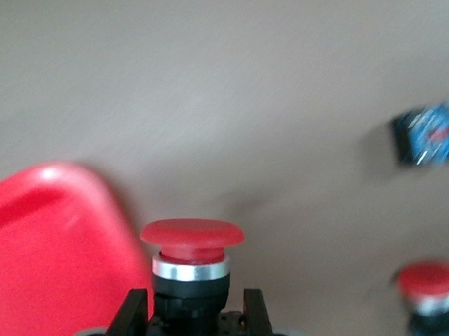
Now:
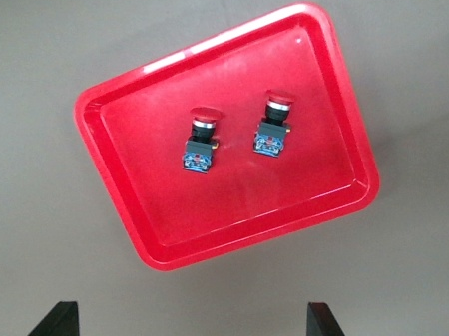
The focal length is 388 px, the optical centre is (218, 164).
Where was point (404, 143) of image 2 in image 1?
out of view
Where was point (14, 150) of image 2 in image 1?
out of view
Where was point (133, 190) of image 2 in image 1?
out of view
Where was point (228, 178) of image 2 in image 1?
out of view
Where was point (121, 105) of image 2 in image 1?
out of view
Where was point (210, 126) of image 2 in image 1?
out of view
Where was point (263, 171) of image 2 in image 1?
out of view
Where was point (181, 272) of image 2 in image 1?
out of view
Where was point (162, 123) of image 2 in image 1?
out of view
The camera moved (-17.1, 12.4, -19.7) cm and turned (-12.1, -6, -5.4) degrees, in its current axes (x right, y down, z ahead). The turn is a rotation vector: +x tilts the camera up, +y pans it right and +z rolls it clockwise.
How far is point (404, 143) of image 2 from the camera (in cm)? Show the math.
Same point in image 1: out of view, so can't triangulate
Depth by eye: about 49.1 cm
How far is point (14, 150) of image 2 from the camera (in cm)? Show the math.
Same point in image 1: out of view, so can't triangulate
Depth by eye: about 53.0 cm
